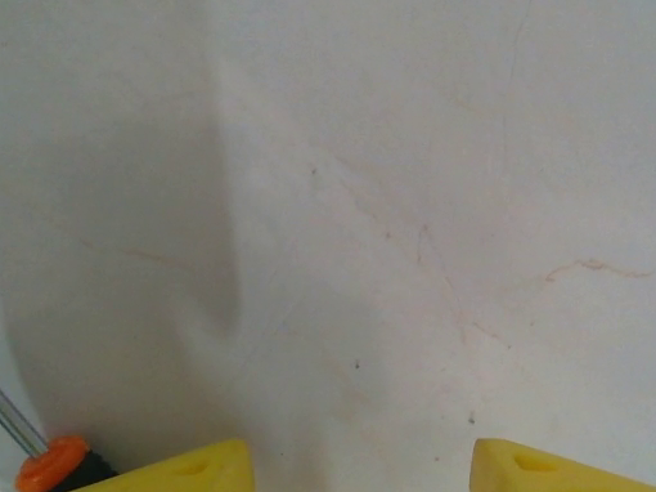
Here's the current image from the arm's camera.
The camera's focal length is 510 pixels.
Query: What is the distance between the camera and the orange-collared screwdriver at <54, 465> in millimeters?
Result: About 81 mm
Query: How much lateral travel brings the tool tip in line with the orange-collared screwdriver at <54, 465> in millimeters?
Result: Left 49 mm
